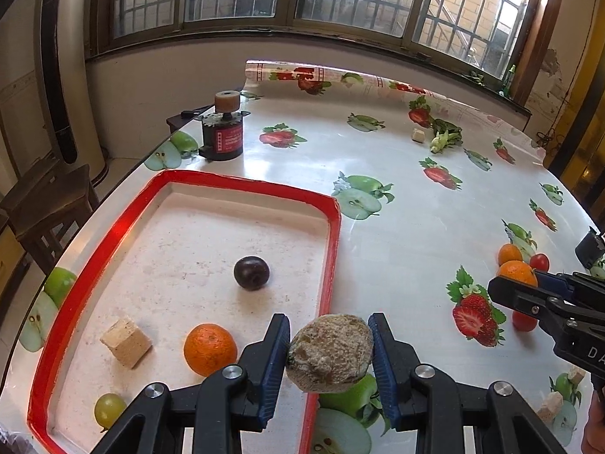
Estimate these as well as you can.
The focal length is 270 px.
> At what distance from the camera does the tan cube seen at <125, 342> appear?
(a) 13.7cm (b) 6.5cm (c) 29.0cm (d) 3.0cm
a
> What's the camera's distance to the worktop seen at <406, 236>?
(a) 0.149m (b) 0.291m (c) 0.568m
b
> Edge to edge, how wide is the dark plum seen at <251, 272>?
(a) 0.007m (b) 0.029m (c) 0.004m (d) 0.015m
b
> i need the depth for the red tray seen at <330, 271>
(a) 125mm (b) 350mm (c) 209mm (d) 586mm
c
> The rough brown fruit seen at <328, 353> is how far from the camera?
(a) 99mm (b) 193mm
a
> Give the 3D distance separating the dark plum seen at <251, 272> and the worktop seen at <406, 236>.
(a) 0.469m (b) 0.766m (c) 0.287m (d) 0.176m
d
